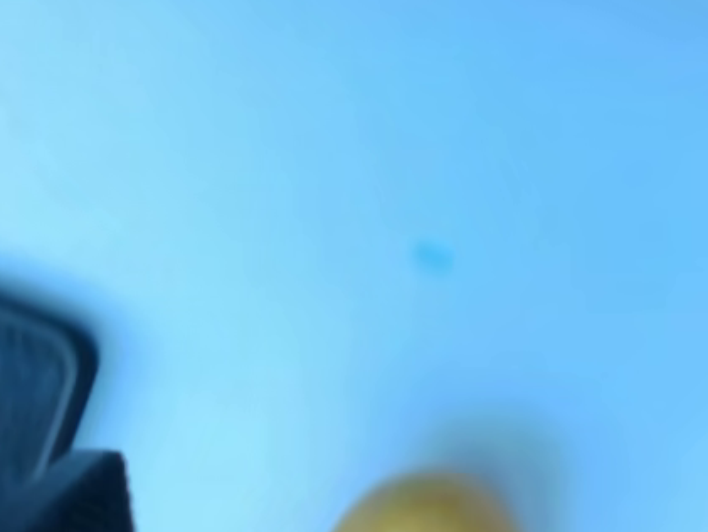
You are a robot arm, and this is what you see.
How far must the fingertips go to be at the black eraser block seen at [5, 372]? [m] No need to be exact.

Roughly 0.17 metres.

